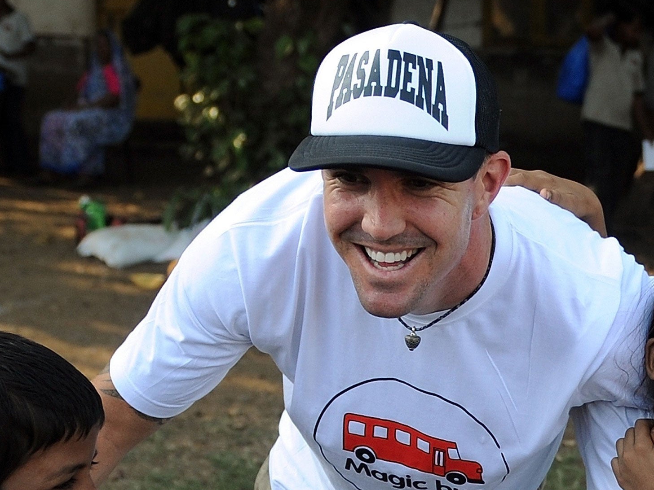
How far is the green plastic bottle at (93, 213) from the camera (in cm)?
850.8
